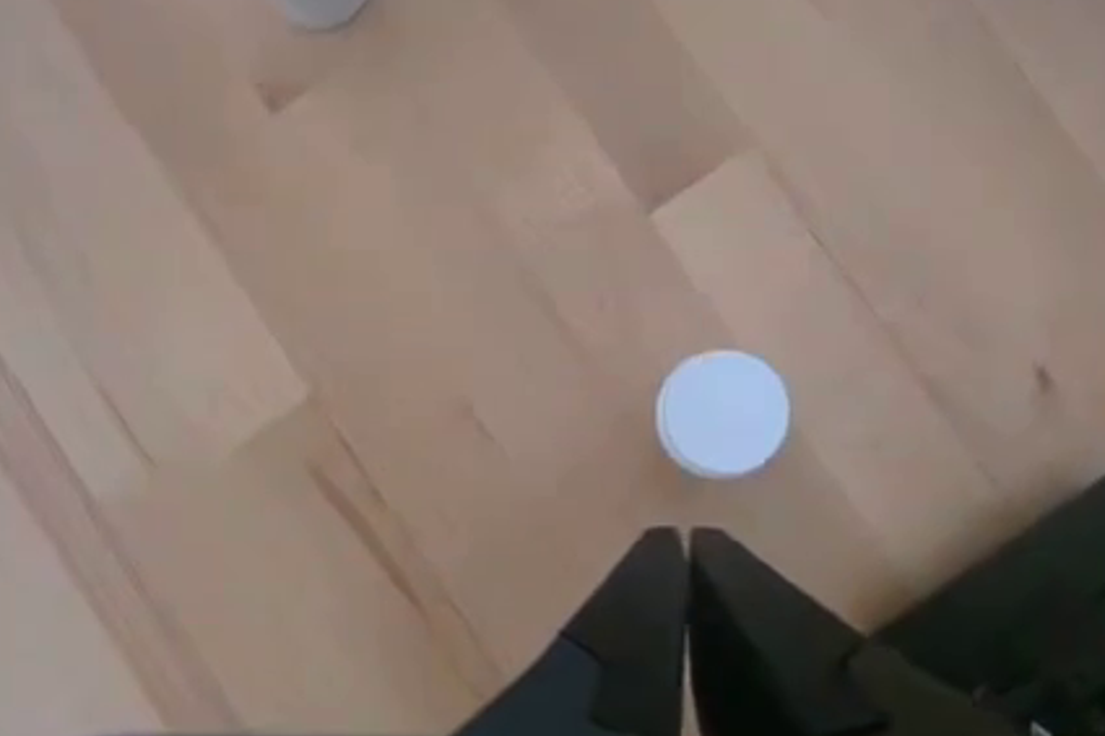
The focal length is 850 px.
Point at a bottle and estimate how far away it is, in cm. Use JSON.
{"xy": [726, 412], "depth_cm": 24.0}
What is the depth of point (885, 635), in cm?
27.8
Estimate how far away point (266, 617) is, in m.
0.305
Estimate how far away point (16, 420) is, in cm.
30.4
